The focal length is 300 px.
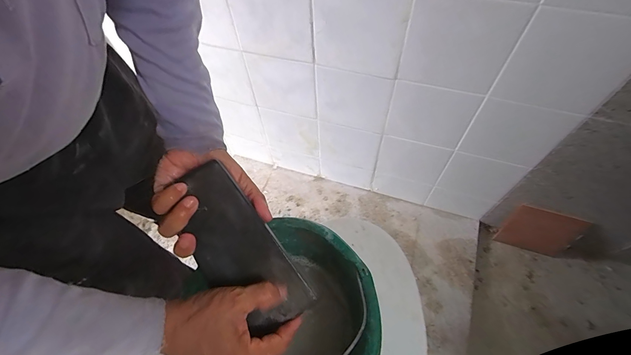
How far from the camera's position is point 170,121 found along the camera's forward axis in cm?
33.2

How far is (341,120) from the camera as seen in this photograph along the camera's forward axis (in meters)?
0.885

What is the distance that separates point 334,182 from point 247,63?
0.542m

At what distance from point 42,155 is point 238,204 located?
0.591ft

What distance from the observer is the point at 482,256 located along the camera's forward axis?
1006 millimetres

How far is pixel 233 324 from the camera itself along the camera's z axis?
0.277 m

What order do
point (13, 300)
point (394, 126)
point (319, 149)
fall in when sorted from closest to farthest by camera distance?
point (13, 300) < point (394, 126) < point (319, 149)

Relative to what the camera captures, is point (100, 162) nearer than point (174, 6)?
No

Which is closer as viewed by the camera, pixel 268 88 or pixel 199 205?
pixel 199 205

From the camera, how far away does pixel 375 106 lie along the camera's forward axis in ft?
2.619

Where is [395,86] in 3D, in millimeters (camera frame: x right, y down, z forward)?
(194, -219, 727)

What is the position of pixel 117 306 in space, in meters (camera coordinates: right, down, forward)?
(-0.168, 0.109, 0.256)

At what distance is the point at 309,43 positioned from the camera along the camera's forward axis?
70.7cm

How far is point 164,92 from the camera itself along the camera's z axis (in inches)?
12.78

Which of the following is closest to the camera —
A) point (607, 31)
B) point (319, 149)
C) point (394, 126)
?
point (607, 31)

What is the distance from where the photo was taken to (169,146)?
33.8 centimetres

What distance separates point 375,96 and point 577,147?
1.567 ft

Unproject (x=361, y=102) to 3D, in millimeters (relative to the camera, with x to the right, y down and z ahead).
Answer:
(123, -200, 802)

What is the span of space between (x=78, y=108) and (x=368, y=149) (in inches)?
30.64

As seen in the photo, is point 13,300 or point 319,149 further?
point 319,149

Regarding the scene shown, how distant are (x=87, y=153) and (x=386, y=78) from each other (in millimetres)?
604

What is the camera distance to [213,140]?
0.353 meters

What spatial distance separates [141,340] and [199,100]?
24.0 centimetres
